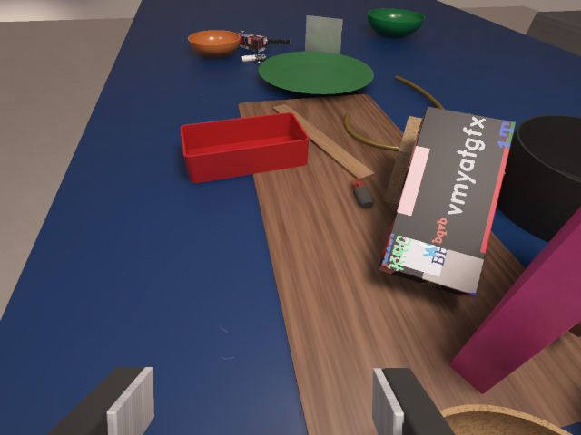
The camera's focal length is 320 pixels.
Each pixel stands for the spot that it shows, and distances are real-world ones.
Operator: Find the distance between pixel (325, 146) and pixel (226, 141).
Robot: 12.0 cm
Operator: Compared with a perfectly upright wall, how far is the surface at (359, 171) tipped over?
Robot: 89°
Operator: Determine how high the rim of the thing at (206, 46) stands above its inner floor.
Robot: 2.4 cm
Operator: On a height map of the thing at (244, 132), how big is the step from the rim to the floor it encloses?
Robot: 3.0 cm
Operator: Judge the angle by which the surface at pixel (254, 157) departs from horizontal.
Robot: 90°
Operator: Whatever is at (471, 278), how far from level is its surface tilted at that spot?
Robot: 34°
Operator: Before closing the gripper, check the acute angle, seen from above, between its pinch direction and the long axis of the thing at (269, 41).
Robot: 3°
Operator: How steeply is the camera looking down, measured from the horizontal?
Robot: 44°
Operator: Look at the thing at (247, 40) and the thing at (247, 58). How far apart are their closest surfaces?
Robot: 3.9 cm
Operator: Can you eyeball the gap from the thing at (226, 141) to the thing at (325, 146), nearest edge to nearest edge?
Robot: 1.5 cm
